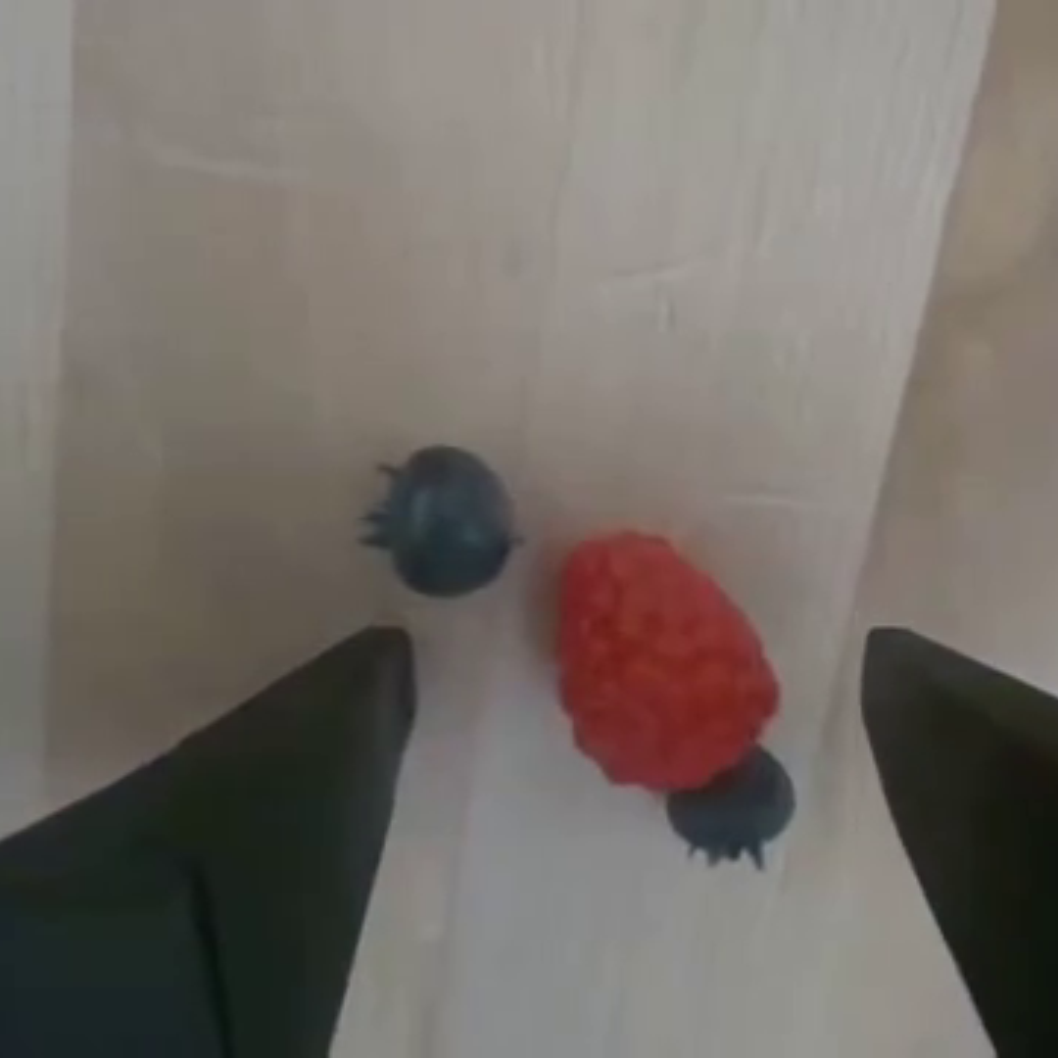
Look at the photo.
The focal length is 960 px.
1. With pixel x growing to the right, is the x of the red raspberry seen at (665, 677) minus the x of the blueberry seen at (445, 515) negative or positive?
positive
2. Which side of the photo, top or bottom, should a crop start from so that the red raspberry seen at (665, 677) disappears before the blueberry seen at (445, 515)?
bottom
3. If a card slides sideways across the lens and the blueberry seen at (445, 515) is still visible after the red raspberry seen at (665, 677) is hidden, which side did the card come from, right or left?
right
